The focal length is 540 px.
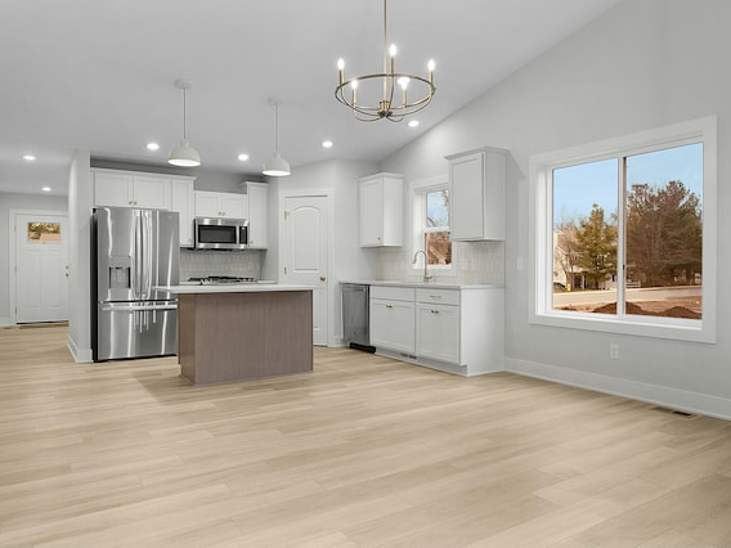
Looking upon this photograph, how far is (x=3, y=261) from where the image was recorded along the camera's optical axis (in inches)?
391

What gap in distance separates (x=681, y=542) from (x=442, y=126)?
198 inches

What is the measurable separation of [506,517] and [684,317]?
2.74m

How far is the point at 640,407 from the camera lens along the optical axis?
13.4 feet

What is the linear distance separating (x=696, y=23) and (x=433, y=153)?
2996 mm

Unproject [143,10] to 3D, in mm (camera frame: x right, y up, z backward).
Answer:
(-1607, 1904, -3870)

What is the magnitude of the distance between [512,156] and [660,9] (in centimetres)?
171

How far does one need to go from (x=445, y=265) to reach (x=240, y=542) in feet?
15.7

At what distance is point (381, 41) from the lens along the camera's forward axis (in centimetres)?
467

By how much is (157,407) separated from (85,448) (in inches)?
37.2

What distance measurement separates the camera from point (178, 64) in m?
4.61

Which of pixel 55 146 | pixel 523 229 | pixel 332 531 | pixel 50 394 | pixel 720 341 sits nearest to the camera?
pixel 332 531

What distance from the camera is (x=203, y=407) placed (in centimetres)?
407

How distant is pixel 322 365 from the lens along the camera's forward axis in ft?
19.1

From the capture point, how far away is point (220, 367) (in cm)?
491

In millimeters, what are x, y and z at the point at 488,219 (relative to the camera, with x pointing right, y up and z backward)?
(1215, 541, -5356)

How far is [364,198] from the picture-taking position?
23.7ft

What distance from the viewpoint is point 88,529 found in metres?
2.15

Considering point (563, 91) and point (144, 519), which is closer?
point (144, 519)

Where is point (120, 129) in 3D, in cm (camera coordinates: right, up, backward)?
(-267, 157, -581)

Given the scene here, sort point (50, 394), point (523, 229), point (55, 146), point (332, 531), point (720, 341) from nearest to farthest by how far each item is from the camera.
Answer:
1. point (332, 531)
2. point (720, 341)
3. point (50, 394)
4. point (523, 229)
5. point (55, 146)

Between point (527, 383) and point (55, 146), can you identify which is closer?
point (527, 383)

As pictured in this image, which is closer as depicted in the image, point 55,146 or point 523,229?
point 523,229
